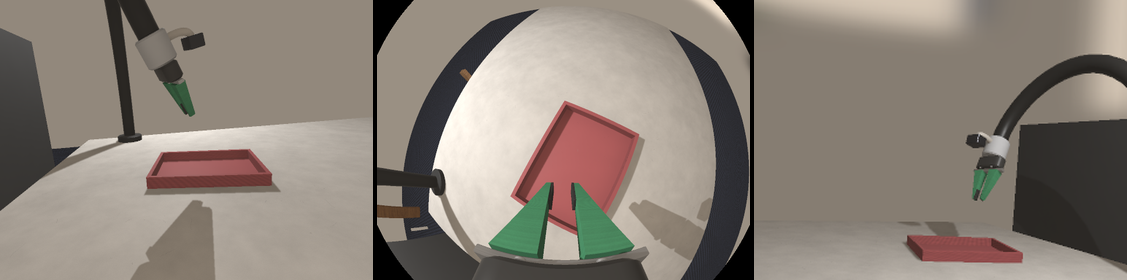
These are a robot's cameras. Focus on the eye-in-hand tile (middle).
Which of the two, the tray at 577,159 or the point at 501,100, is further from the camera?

The point at 501,100 is farther.

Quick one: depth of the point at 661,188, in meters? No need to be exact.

Maybe 0.21 meters.

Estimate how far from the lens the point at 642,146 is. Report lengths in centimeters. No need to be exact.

Around 24 centimeters.

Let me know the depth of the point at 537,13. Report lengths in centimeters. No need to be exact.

That's 53 centimeters.

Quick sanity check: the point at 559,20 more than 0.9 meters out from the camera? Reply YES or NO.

NO

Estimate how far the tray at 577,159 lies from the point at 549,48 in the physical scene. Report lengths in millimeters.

They're about 388 millimeters apart.

